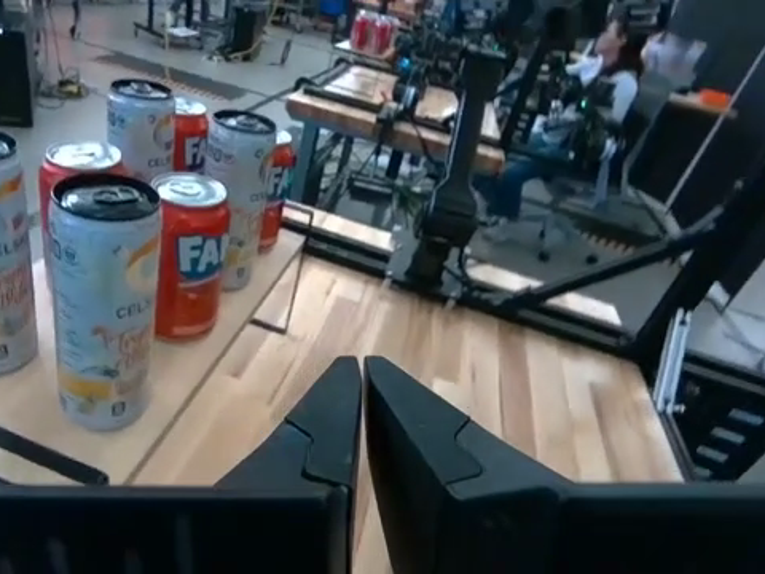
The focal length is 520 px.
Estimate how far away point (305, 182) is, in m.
2.057
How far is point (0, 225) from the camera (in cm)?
29.7
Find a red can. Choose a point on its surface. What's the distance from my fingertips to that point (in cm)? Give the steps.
Where the fingertips would meet: at (365, 381), depth: about 11.0 cm
Red can: at (195, 196), depth: about 36.9 cm
Forward = object depth - fingertip depth = 36.9 - 11.0 = 25.9 cm
Right of the fingertips: about -9.7 cm
Down from the fingertips: about -8.7 cm
Straight-line distance = sqrt(forward^2 + right^2 + down^2) = sqrt(25.9^2 + (-9.7)^2 + (-8.7)^2) = 29.0 cm
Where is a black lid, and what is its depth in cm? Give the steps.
Pixel: (99, 196)
Opposite edges: (53, 197), (158, 197)
Span in the image = 158 - 53 = 105 px
Actual span: about 5.2 cm
Distance = focal length * actual span / span in the image = 520 * 5.2 / 105 = 25.8 cm
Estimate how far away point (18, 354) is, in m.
0.352
